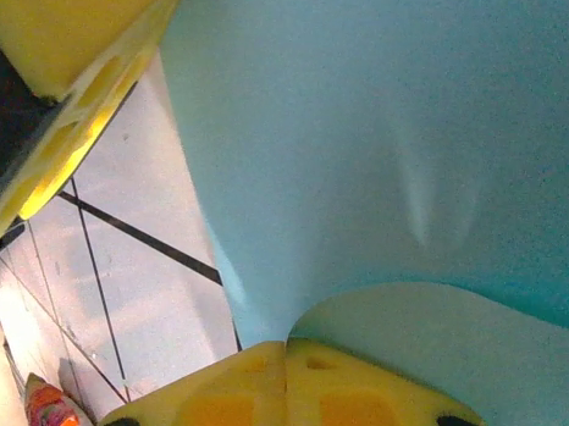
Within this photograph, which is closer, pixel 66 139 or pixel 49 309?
pixel 66 139

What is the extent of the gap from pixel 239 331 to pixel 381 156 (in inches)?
2.60

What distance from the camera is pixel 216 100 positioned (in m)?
0.094

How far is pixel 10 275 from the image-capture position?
0.385 metres

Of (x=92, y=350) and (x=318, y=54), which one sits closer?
(x=318, y=54)

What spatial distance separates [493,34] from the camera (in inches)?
2.03

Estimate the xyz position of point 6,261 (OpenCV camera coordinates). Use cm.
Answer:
(-22.2, 3.9, 37.9)

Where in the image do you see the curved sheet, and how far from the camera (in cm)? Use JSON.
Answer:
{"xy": [432, 75], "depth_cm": 5.8}

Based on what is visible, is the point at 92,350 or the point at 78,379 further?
the point at 78,379

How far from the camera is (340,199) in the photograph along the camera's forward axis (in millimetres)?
77

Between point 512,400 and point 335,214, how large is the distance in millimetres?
36

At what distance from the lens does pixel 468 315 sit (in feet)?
0.218

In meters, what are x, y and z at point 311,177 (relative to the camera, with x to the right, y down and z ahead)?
(0.005, -0.006, 0.081)

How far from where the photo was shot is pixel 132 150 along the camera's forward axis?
0.131 meters

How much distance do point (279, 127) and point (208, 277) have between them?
0.173 ft

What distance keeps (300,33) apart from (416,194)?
30mm

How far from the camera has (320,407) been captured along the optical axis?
6.9 centimetres

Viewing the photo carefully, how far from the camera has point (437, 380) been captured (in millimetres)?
74
